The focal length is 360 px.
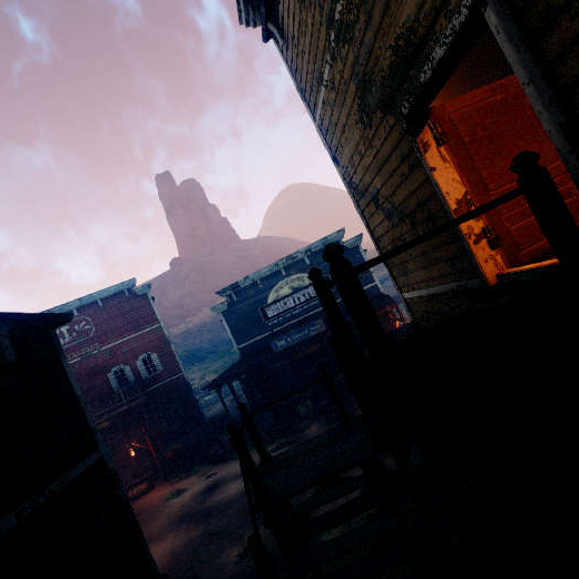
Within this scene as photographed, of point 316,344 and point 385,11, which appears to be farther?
point 316,344

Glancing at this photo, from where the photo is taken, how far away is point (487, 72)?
25.6 feet

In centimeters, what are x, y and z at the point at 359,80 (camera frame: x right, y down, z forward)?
(97, -294, 517)

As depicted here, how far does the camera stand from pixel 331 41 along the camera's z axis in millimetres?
5418

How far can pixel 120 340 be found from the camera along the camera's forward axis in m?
24.9

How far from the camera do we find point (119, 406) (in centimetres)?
2222

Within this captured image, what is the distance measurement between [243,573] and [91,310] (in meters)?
21.1

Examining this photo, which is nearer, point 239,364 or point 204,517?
point 204,517

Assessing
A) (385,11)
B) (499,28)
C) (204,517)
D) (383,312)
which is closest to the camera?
(499,28)

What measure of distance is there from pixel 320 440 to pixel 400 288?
3340 mm

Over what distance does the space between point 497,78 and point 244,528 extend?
45.7ft

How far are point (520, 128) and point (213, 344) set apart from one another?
6004 centimetres

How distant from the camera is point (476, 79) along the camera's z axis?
7.77 meters

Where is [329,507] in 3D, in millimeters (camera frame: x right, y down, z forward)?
(1153, 6459, 10437)

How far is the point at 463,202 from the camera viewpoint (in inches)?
169

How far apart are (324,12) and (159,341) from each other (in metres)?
24.2

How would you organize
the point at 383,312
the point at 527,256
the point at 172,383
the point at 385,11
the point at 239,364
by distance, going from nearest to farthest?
the point at 385,11, the point at 527,256, the point at 383,312, the point at 239,364, the point at 172,383

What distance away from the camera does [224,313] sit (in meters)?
23.4

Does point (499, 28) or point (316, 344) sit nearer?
point (499, 28)

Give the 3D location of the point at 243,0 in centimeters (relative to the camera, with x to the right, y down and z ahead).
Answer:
(-97, -592, 744)

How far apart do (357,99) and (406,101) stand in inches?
61.1

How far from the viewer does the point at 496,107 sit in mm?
4573

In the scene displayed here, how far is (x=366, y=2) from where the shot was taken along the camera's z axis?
424 cm
